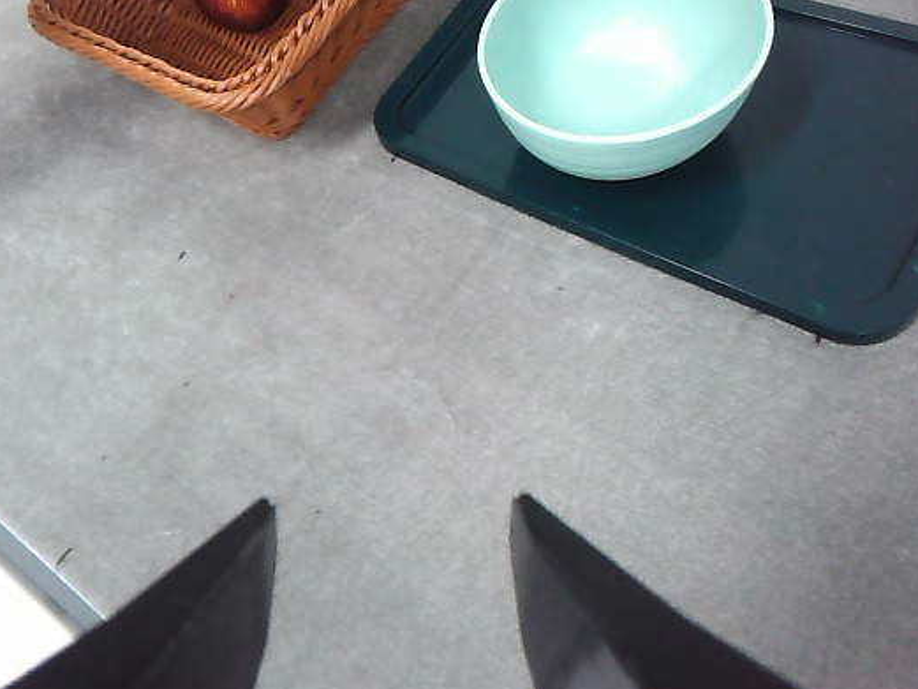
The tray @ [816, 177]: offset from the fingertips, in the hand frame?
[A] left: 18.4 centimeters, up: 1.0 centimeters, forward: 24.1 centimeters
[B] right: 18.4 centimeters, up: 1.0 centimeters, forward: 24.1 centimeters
B
